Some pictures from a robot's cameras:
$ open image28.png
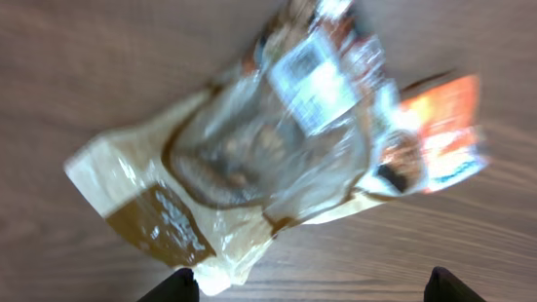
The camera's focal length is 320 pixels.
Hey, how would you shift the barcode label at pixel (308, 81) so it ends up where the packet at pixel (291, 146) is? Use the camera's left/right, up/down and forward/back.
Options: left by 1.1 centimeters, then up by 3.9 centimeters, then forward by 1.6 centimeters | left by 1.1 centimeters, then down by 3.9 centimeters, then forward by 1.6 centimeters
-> left by 1.1 centimeters, then down by 3.9 centimeters, then forward by 1.6 centimeters
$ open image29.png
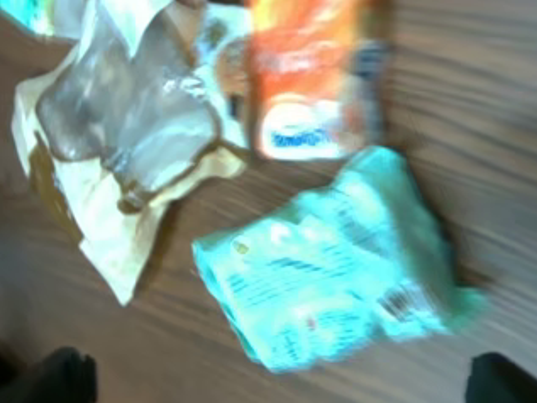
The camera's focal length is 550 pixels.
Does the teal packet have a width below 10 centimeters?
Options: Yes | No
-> Yes
